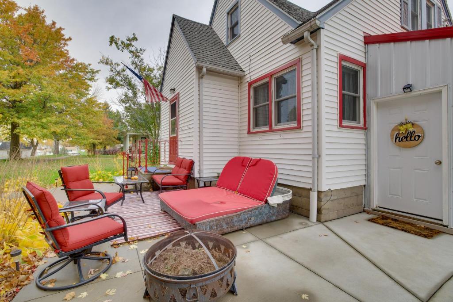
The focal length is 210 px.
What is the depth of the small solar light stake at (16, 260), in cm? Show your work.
Edge pixels: (18, 248), (16, 270)
Actual span ≈ 22.8 cm
Span in the image = sqrt((18 - 16)^2 + (270 - 248)^2) = 22 px
Distance from the camera = focal length * actual span / span in the image = 210 * 22.8 / 22 = 217.6 cm
